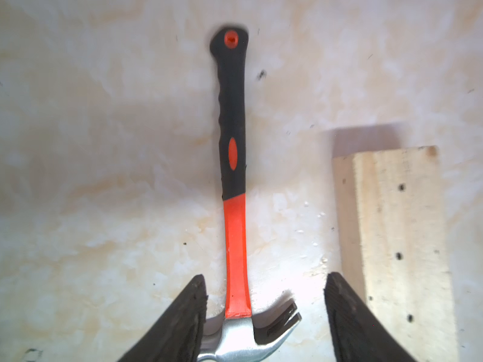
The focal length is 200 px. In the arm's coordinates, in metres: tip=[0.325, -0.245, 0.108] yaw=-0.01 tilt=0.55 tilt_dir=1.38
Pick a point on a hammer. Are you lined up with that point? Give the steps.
Hammer: at (235, 201)
Where the gripper would land: (252, 237)
Gap right in the image ≈ -0.016 m
Gap up in the image ≈ 0.034 m
Image right, in the arm's axes = (cos(yaw), sin(yaw)) = (cos(-0.01), sin(-0.01)) = (1.000, -0.010)
Image up, in the arm's axes = (-sin(yaw), cos(yaw)) = (0.010, 1.000)
Move = gap right × image right + gap up × image up = -0.016 × (1.000, -0.010) + 0.034 × (0.010, 1.000) = (-0.016, 0.034) m
Goal = tip + move = (0.325, -0.245) + (-0.016, 0.034) = (0.309, -0.211) m
Length of the move = √((-0.016)² + 0.034²) = 0.038 m
Lined up (within 0.02 m)? 0.038 ≥ 0.02, so no
